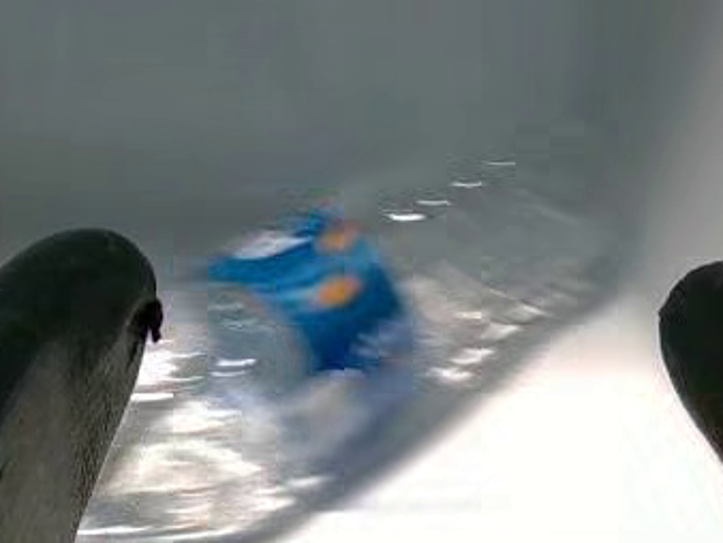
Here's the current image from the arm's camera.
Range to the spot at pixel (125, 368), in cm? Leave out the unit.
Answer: 9.6
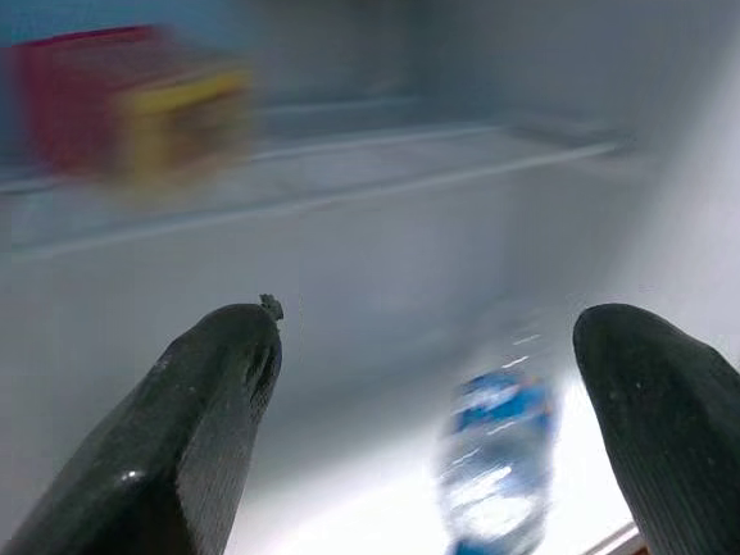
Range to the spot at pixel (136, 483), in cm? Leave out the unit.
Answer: 5.7
